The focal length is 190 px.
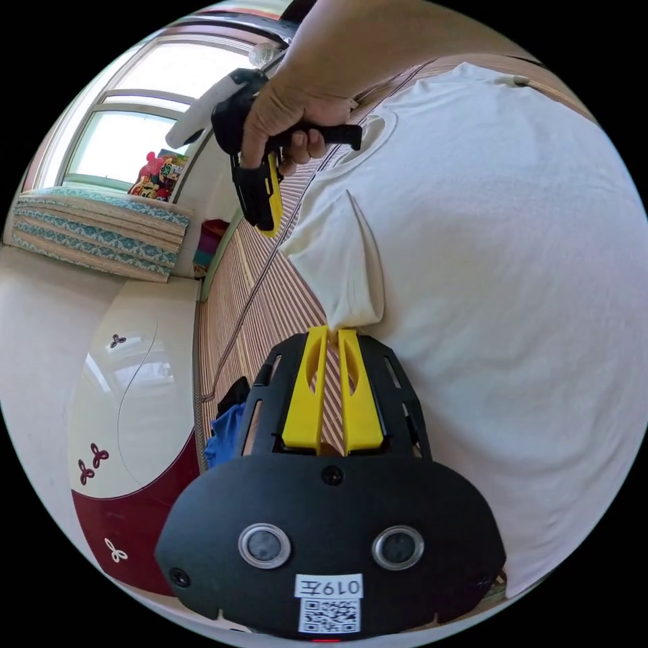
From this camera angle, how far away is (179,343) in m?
1.20

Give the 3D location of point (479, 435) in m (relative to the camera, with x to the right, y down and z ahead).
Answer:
(0.149, 0.102, 0.131)

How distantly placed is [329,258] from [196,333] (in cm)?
146.5

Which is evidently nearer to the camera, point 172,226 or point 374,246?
point 374,246

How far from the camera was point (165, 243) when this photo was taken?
4.228 ft

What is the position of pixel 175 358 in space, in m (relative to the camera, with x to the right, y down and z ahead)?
(-1.072, 0.200, 1.096)

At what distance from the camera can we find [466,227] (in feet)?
0.54

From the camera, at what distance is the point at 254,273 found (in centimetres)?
69.1

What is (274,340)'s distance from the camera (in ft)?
1.56

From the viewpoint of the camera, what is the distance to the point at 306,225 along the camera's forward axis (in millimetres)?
392

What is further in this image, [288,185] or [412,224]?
[288,185]

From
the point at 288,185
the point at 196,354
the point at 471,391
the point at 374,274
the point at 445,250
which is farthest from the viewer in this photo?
the point at 196,354

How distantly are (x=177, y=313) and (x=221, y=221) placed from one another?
0.99 m

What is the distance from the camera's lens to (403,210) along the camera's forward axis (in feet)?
0.75

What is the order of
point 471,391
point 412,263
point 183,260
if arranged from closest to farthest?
1. point 471,391
2. point 412,263
3. point 183,260

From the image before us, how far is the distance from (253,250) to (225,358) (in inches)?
19.92

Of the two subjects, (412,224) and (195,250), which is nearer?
(412,224)

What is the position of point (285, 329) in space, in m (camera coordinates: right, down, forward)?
(-0.097, -0.004, 0.443)

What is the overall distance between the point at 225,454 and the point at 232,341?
44.5 cm

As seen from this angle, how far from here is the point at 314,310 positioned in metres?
0.36

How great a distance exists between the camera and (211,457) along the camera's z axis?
598 mm

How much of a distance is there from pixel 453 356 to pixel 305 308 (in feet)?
0.95

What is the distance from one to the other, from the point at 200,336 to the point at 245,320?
3.037 ft
